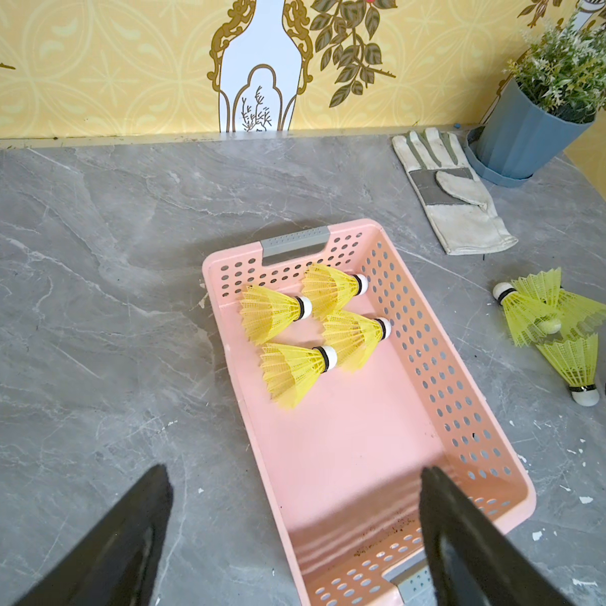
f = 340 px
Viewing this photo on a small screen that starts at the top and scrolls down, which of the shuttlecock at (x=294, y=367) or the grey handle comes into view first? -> The grey handle.
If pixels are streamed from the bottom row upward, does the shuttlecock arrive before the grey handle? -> Yes.
